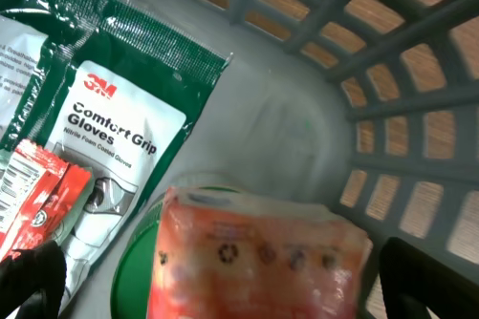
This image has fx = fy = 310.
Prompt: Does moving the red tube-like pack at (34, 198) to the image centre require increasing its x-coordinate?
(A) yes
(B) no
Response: (A) yes

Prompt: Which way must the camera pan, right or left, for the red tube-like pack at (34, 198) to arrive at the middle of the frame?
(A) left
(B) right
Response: (A) left

